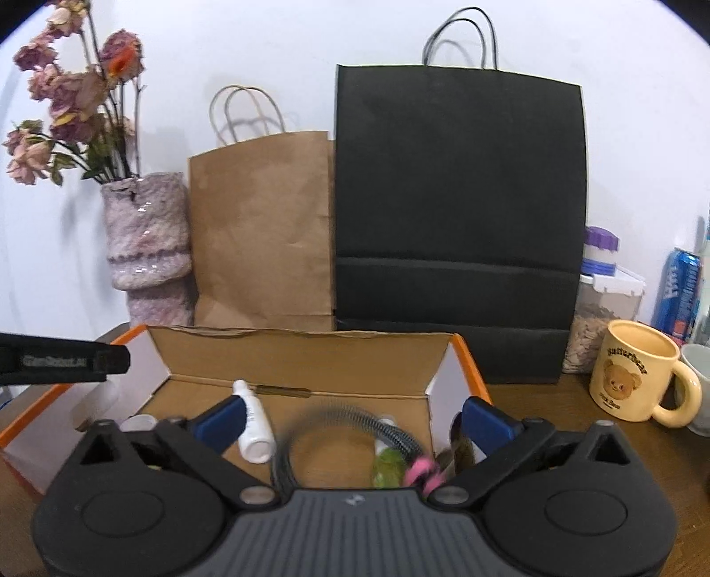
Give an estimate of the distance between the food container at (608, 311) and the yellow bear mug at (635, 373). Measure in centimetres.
8.9
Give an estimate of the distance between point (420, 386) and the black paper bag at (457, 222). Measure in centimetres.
16.1
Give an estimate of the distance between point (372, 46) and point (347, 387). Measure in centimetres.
42.3
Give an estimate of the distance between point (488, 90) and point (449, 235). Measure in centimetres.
15.5
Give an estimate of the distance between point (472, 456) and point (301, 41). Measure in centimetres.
50.6
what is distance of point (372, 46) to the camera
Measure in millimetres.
320
